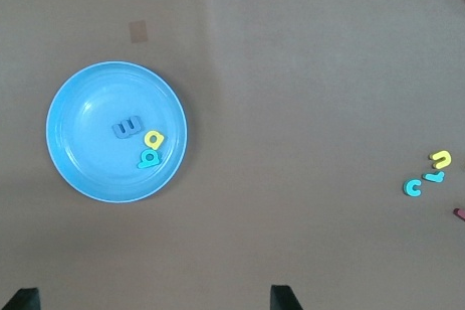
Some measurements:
Operator: how wide the blue plate near (105, 111) is? No need to be exact.
Robot: 197 millimeters
